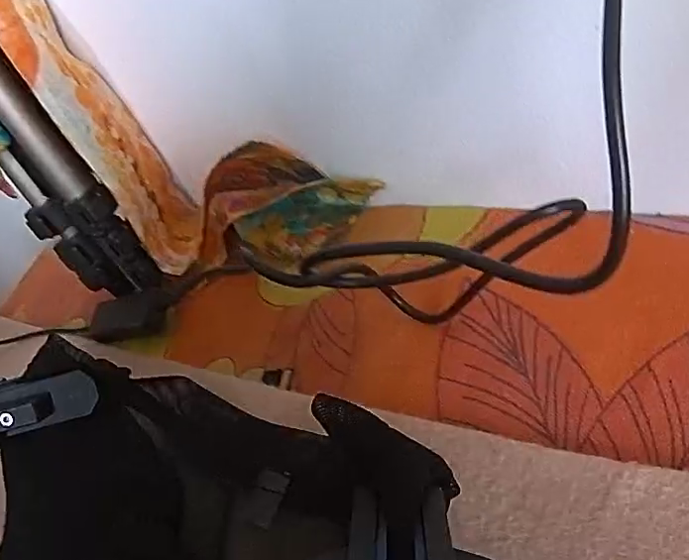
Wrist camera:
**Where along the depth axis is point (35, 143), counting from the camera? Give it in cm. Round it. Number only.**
26

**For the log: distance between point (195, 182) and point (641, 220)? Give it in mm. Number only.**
230

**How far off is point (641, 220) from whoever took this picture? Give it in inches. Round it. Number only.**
8

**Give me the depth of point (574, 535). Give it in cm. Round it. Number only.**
14

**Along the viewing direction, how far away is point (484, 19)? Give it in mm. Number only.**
180

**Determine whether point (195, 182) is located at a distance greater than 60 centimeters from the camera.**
no

